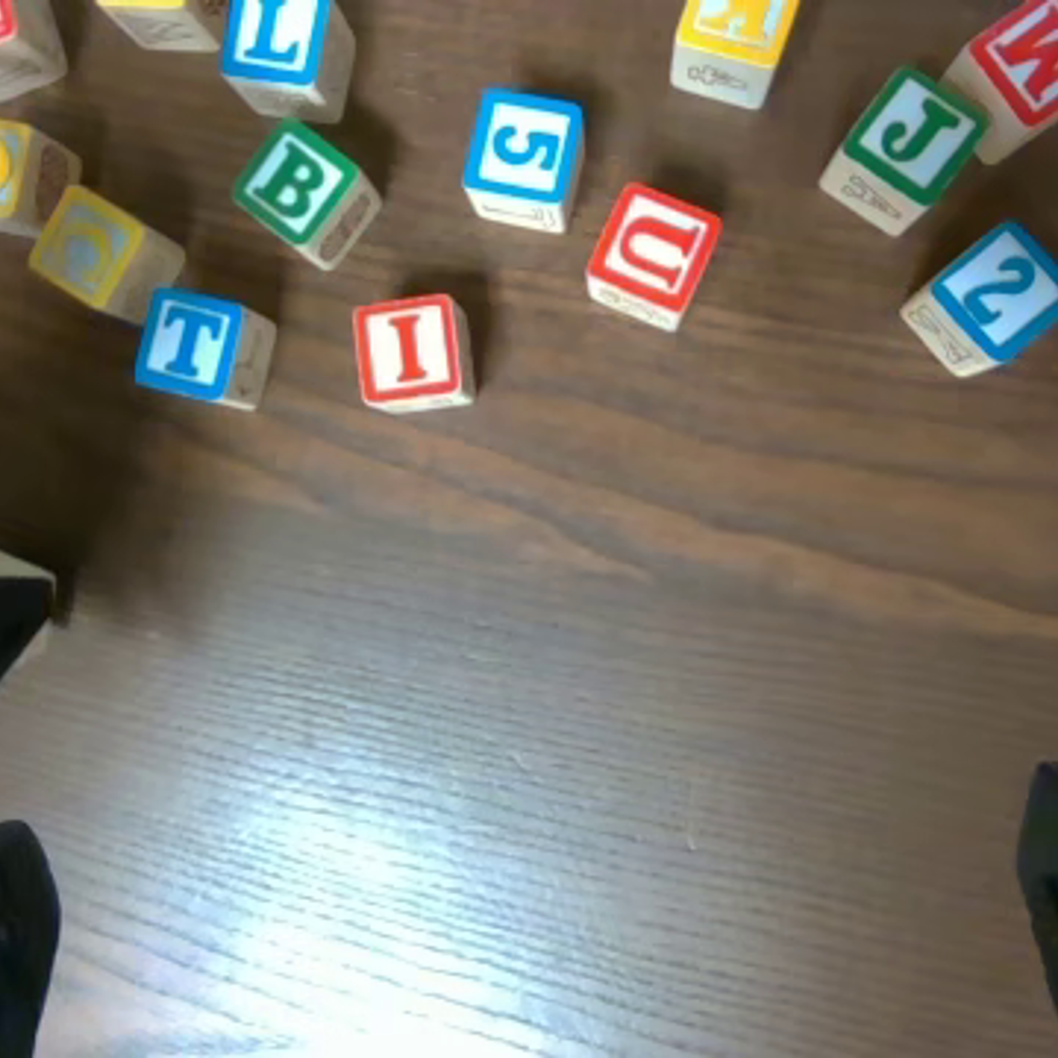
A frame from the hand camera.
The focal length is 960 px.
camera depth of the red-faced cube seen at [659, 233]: 0.270 m
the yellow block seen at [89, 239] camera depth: 0.292 m
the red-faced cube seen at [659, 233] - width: 0.030 m
